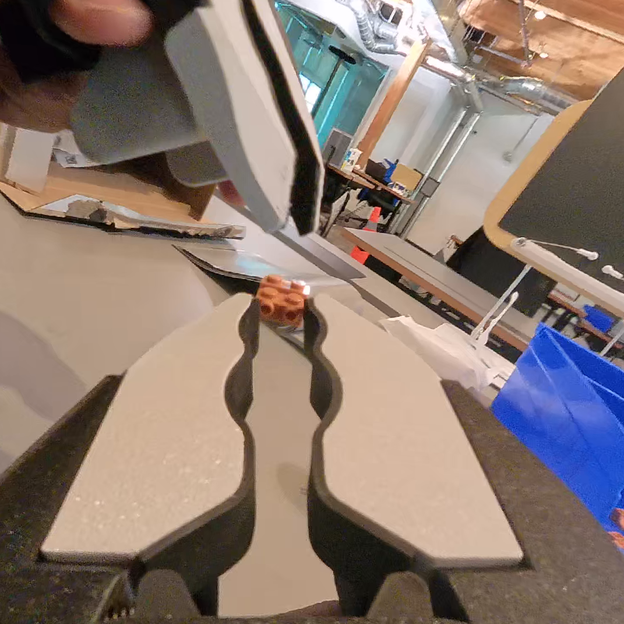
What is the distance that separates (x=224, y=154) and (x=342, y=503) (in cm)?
9.5

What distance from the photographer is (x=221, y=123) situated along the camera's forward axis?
0.403 ft

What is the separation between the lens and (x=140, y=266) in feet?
1.26

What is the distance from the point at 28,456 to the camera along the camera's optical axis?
0.238ft

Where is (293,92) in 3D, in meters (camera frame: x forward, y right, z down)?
(0.164, -0.008, -0.075)

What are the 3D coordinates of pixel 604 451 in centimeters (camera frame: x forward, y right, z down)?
(27.8, 16.6, 8.1)

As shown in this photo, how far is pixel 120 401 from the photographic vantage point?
0.279 ft

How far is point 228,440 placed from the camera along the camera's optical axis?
78 millimetres

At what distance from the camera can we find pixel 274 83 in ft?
0.54

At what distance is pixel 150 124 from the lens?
13.3 centimetres

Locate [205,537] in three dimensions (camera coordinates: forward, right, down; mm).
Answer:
(65, -16, 33)

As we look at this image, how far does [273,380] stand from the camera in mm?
337

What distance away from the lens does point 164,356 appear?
98 millimetres

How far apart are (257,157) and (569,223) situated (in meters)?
0.66

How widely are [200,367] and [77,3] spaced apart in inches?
3.80
